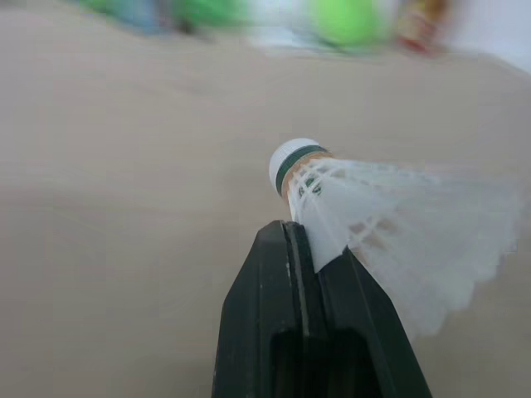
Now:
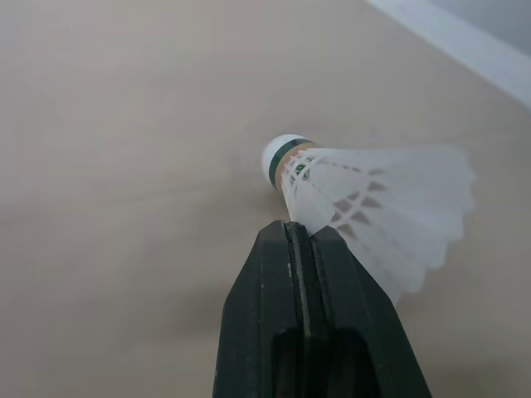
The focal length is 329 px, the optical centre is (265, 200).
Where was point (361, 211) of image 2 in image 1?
moved
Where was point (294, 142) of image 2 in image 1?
moved
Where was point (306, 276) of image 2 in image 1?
on the gripper
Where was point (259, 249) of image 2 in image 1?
on the gripper
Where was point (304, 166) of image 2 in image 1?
moved
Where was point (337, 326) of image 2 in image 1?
on the gripper
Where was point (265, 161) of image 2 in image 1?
moved
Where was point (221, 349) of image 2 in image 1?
on the gripper
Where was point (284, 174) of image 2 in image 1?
moved
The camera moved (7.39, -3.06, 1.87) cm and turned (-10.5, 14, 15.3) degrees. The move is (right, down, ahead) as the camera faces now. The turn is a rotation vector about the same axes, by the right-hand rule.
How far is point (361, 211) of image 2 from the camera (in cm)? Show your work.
In image 1: it moved, so can't triangulate
Estimated depth ≈ 12.6 cm
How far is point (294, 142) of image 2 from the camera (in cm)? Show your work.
In image 1: it moved, so can't triangulate
Estimated depth ≈ 13.4 cm
